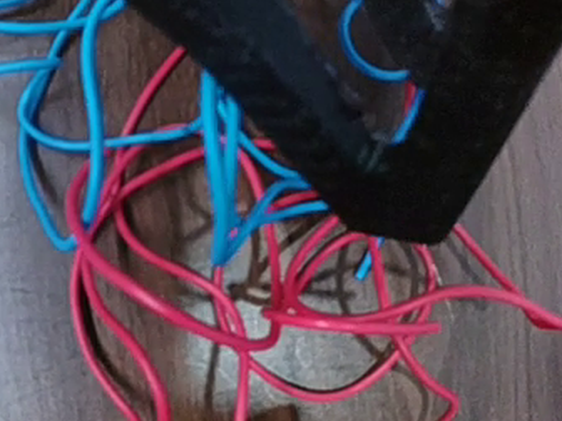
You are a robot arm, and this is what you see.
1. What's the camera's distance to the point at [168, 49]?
0.120 meters.
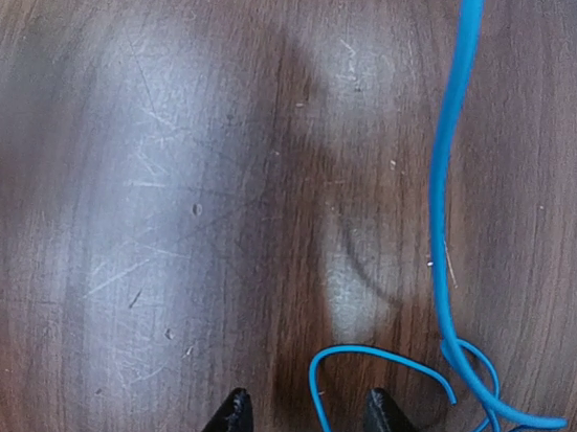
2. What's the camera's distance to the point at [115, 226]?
0.113 meters.
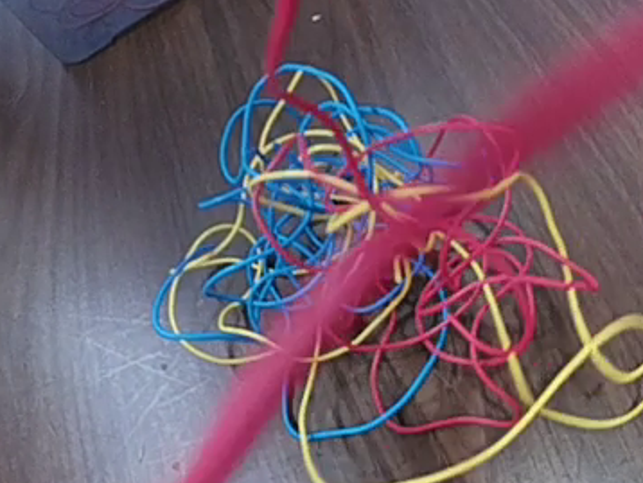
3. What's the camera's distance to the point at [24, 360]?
0.269 meters.
